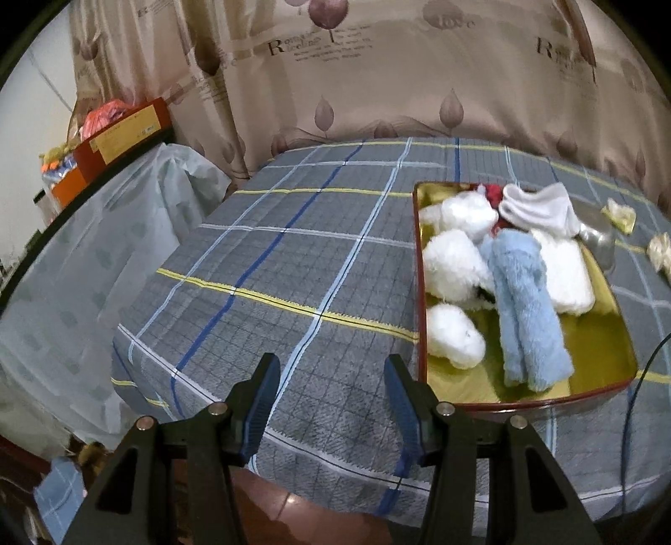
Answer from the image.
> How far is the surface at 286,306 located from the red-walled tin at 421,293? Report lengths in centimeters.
I get 12.7 centimeters.
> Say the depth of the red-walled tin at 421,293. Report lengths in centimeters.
Maybe 16.1 centimeters.
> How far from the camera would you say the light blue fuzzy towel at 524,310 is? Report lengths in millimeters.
Roughly 126 millimeters.
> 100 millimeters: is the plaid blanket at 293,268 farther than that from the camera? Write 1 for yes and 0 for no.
1
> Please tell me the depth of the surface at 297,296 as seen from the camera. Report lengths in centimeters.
Looks like 24.4 centimeters.
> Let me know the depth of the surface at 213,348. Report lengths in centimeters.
About 21.9 centimeters from the camera.
